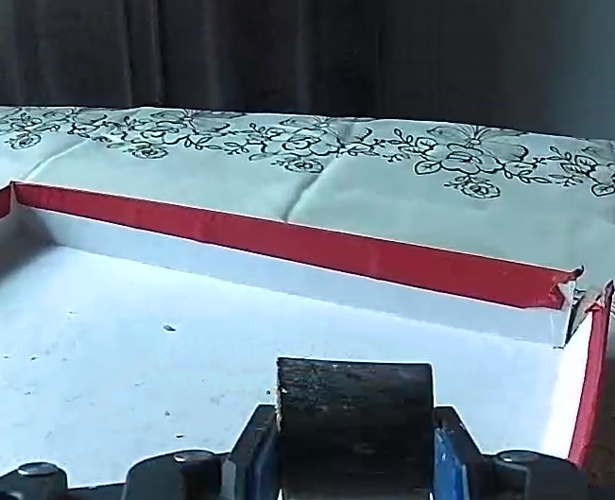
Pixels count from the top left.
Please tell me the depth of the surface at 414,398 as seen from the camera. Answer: 12.2 centimetres.
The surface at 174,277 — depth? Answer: Depth: 34.1 centimetres.
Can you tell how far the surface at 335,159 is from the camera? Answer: 48.7 centimetres or so.
